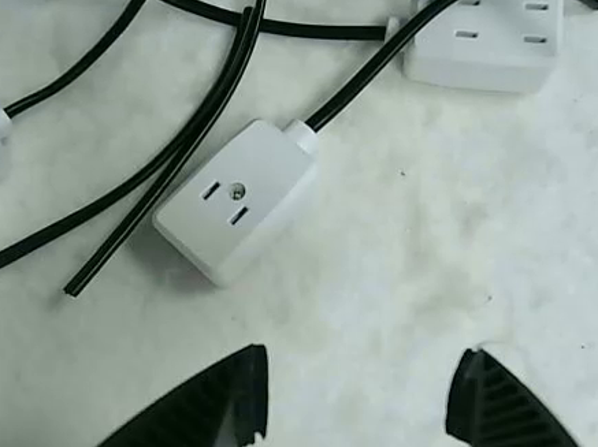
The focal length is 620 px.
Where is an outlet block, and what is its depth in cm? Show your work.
Pixel: (485, 36)
Edges: (421, 30), (560, 41)
Apparent size = sqrt((560 - 421)^2 + (41 - 30)^2) = 139 px
Actual size ≈ 4.4 cm
Depth = focal length * actual size / apparent size = 620 * 4.4 / 139 = 19.6 cm
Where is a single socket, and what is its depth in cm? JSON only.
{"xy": [236, 198], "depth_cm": 18.9}
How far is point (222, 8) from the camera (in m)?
0.22
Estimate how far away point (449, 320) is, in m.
0.20
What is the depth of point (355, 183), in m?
0.21
